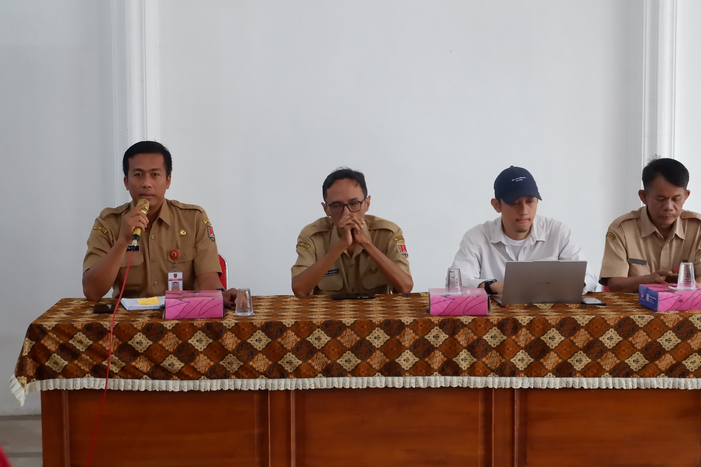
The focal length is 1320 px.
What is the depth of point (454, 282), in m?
4.769
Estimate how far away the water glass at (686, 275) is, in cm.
490.9
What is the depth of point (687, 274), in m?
4.875
